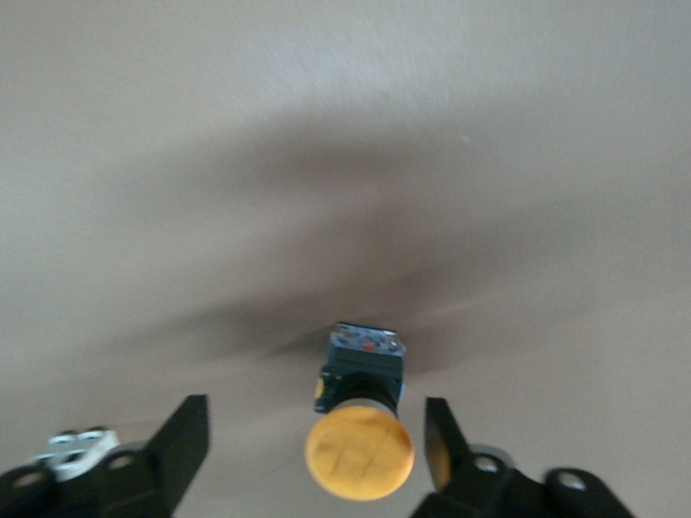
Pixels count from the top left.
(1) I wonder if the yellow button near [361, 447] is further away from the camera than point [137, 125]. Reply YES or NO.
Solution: NO
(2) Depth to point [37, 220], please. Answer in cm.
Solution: Approximately 20.0 centimeters
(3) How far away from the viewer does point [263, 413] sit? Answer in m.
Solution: Approximately 0.234 meters
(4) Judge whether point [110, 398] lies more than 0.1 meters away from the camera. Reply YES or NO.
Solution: YES
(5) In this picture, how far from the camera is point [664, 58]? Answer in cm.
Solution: Approximately 17.8 centimeters
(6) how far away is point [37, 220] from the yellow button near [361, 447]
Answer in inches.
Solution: Approximately 7.3 inches
